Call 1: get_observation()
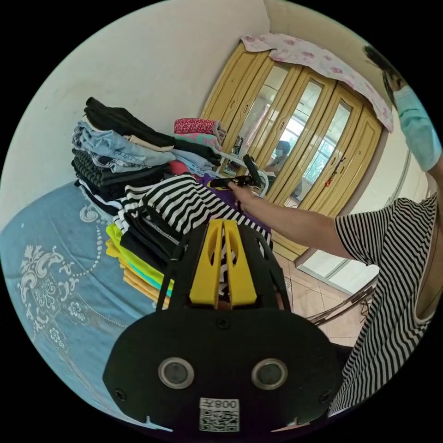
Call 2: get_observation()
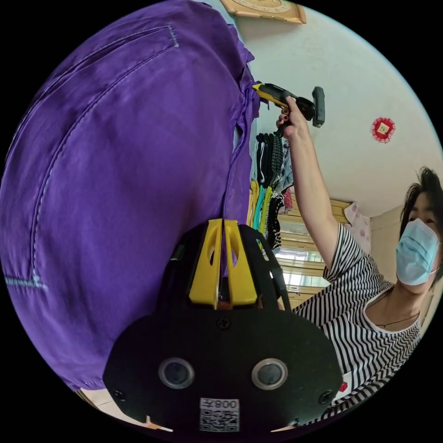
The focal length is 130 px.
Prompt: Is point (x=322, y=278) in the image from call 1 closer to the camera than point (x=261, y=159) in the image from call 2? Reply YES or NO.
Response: NO.

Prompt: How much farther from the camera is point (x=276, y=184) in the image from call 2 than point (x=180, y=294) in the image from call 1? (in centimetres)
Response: 94.3

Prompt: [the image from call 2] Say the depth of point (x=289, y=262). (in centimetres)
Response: 207.6

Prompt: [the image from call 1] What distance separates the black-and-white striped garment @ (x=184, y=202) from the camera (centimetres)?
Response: 43.2

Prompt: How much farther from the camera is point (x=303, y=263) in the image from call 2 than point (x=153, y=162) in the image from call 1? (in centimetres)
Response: 142.6

